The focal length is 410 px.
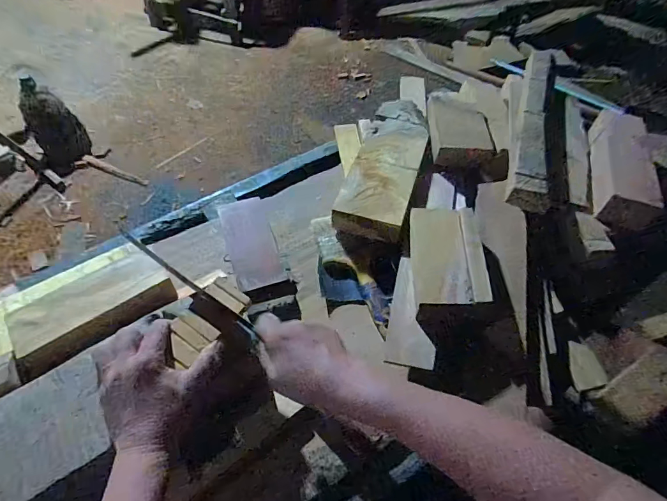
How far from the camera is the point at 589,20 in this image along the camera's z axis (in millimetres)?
2221

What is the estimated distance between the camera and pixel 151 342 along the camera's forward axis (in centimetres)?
39.1

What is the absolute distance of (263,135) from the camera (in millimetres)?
1917

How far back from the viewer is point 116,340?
395 mm

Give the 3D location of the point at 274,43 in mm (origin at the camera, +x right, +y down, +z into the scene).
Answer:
(-360, -1258, 2462)

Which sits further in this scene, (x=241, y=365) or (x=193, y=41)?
(x=193, y=41)

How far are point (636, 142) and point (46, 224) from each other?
177.2 centimetres

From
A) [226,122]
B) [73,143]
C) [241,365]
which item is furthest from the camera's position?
[226,122]

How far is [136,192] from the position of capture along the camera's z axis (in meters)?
1.660

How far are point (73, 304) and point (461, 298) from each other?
1.526 ft

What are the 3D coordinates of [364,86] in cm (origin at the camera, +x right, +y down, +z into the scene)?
(16.1, -86.2, 214.5)

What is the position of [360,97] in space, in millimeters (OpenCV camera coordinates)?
(137, -782, 2083)

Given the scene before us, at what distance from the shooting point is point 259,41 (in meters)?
2.466

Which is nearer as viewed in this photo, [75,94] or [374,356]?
[374,356]

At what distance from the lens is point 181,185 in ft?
5.465

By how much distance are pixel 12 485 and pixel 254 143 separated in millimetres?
1659

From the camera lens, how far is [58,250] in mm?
1439

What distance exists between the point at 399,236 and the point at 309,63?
1.993m

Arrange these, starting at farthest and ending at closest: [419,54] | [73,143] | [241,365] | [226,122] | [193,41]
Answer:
[193,41] > [419,54] > [226,122] > [73,143] > [241,365]

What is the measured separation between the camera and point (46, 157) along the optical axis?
5.483 ft

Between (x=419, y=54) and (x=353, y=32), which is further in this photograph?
(x=353, y=32)

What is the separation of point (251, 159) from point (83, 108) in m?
1.028

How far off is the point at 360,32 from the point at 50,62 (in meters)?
1.836
